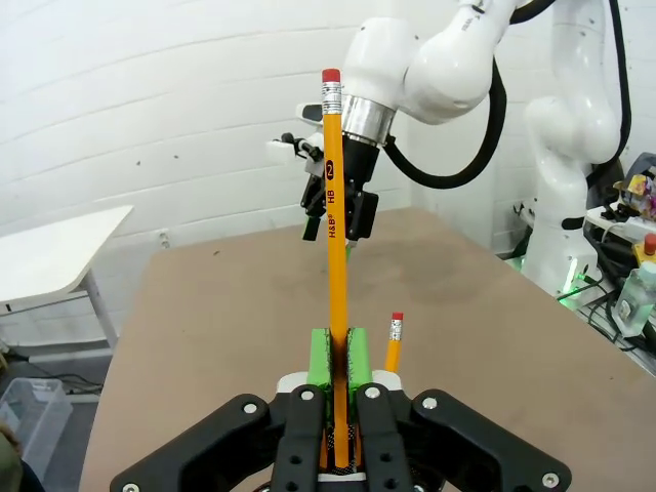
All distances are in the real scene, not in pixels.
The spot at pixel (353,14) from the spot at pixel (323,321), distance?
1494 millimetres
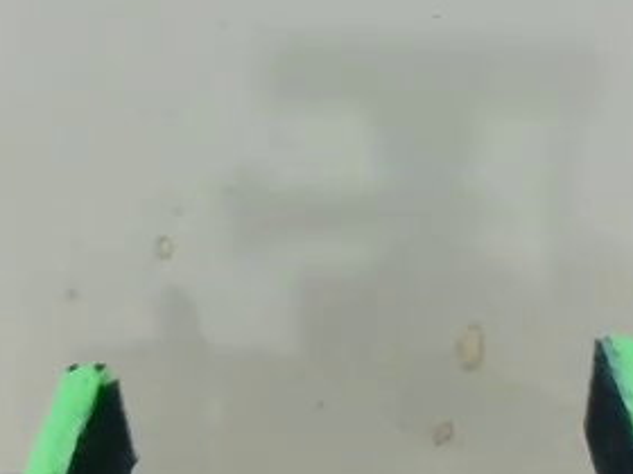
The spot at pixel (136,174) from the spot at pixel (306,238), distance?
43 millimetres
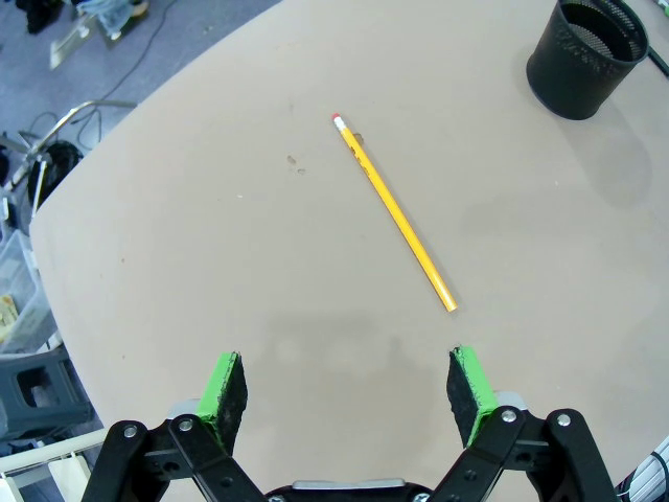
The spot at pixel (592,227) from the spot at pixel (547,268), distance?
57 millimetres
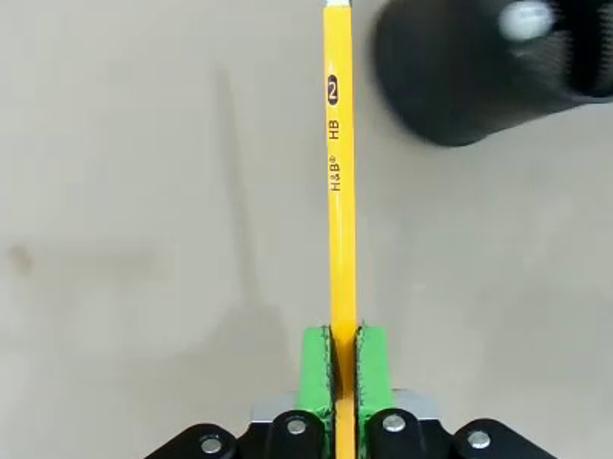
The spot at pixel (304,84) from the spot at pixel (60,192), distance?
113 millimetres
